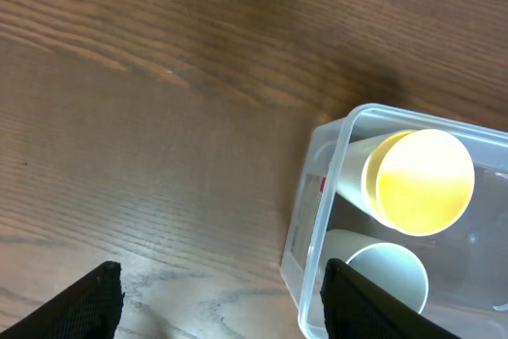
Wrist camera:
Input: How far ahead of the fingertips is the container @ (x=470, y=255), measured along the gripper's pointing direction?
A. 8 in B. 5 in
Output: A
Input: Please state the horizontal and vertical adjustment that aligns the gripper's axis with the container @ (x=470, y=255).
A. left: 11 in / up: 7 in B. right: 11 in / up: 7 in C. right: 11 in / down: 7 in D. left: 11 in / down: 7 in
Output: C
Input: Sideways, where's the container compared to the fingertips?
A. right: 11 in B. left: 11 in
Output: A
